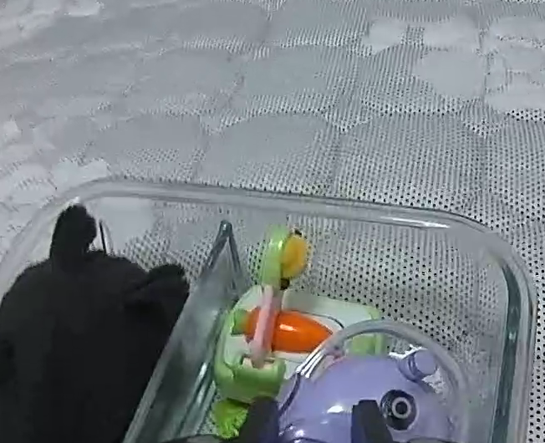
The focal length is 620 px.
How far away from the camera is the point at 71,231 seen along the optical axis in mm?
206

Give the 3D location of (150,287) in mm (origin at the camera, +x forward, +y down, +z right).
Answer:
(196, 21, -39)

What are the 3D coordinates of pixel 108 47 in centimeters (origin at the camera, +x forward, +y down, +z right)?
(42.8, -12.6, -11.9)

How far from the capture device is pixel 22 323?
0.19 m

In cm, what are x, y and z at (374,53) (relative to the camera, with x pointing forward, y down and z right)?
(36.6, -10.2, 6.1)

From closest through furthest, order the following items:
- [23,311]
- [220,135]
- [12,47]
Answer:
[23,311], [220,135], [12,47]

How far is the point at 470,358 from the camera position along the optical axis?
0.22 m

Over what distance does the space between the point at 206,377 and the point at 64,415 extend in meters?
0.06

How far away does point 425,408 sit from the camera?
151 millimetres

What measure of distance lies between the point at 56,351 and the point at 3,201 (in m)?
0.18

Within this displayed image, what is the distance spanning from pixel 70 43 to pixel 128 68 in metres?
0.08

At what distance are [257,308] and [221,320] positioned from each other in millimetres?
18

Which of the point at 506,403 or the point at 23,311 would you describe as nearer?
the point at 506,403

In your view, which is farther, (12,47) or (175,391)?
(12,47)

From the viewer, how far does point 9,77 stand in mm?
431

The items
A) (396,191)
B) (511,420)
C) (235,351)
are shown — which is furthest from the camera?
(396,191)

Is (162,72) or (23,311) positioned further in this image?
(162,72)

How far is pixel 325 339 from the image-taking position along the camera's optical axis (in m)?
0.20

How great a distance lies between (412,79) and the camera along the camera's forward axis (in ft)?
1.12

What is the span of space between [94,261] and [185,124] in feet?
0.53

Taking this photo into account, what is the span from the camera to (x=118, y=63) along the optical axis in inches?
16.08

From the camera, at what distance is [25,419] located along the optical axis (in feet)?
0.57

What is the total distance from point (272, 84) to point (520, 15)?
0.569 ft
